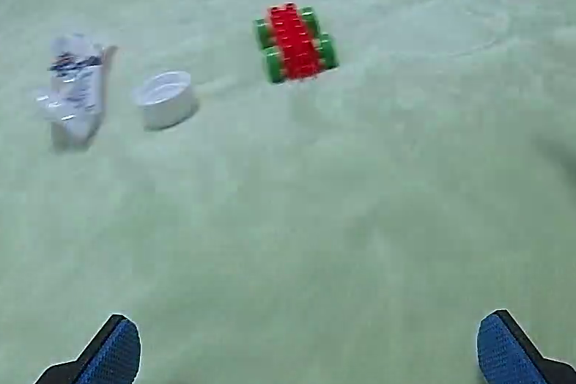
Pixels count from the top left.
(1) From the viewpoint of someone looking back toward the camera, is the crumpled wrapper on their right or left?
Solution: Right
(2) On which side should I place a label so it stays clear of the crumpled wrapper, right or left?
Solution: Right
